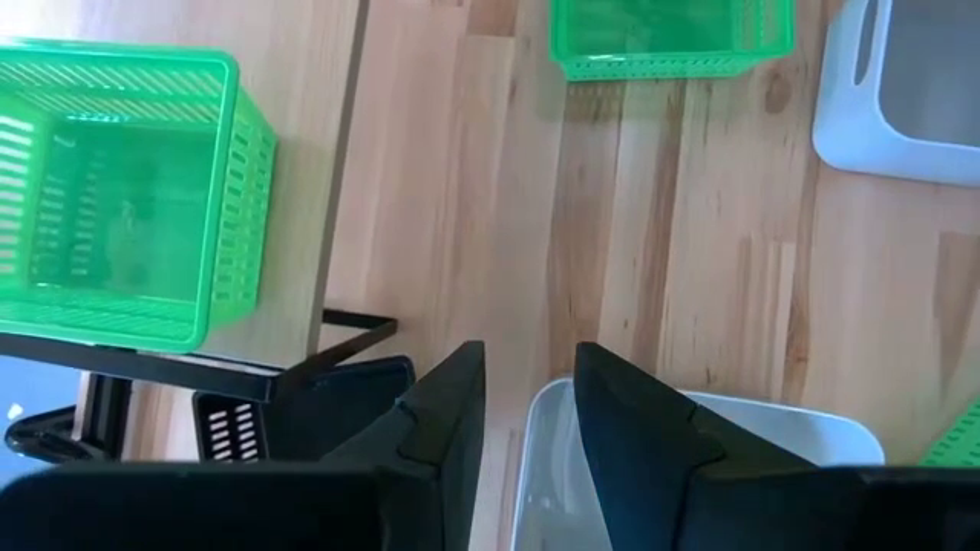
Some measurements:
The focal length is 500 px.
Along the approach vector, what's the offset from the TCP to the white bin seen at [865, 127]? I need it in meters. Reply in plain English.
Measured along the approach axis, the fingertips are short of the white bin seen at [865, 127] by 0.210m.
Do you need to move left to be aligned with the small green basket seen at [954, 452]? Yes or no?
no
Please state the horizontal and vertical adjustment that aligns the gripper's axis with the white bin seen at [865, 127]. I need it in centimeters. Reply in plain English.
To line the gripper up with the white bin seen at [865, 127] in its own frame, it should move 21.1cm to the right and 4.1cm up.
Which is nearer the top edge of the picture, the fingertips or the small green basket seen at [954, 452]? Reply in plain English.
The fingertips are closer to the top edge than the small green basket seen at [954, 452].
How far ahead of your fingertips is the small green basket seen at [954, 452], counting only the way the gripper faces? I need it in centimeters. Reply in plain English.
The approach-axis offset between the TCP and the small green basket seen at [954, 452] is 16.9cm.
